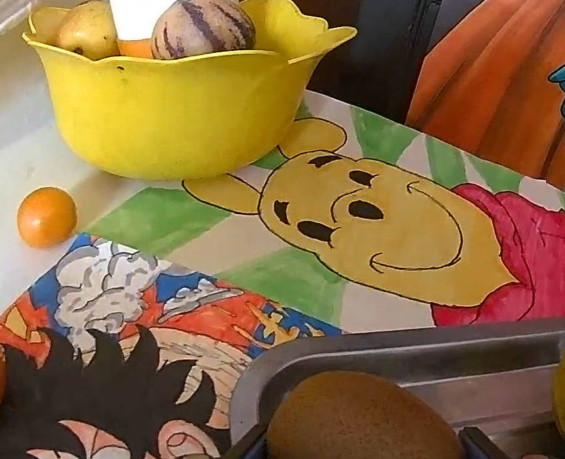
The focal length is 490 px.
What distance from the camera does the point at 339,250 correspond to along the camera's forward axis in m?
0.279

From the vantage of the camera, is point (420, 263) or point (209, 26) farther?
point (420, 263)

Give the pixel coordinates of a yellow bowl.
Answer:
(176, 116)

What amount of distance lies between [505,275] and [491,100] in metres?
0.381

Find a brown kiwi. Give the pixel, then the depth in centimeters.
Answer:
(361, 454), 11.0 centimeters

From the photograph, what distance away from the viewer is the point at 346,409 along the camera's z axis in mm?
120

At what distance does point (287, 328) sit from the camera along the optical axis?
220mm

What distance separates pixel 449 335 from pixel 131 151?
0.663ft

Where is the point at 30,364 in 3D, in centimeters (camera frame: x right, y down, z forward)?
(-11.2, 5.3, 18.8)

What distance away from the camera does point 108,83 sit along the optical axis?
0.237 metres

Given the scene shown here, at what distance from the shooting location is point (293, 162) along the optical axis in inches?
14.14

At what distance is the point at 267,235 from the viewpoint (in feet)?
0.926

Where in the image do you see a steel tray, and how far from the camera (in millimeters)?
(427,344), 201 millimeters

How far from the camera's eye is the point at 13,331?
201mm

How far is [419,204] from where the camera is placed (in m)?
0.335

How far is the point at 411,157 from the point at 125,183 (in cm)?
21.7

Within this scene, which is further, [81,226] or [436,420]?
[81,226]

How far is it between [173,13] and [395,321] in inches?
7.47

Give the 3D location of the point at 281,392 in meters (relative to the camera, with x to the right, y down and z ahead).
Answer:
(-0.001, 0.064, 0.188)

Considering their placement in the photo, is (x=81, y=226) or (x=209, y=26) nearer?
(x=209, y=26)
